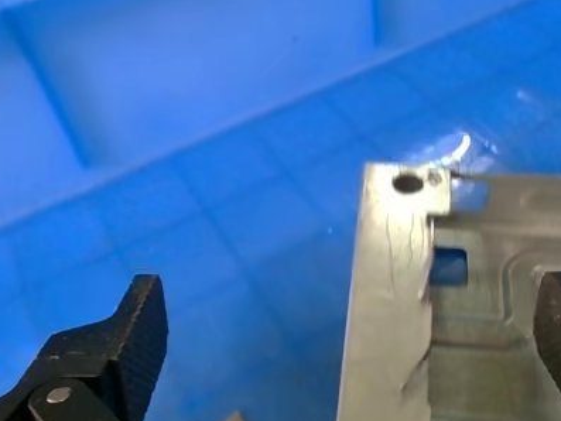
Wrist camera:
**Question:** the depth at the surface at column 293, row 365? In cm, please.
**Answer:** Roughly 23.2 centimetres.

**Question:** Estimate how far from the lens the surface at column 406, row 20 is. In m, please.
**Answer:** Close to 0.346 metres.

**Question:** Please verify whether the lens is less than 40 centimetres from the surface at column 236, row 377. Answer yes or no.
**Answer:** yes

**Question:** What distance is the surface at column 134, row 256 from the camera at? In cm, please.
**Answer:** Around 28.0 centimetres.

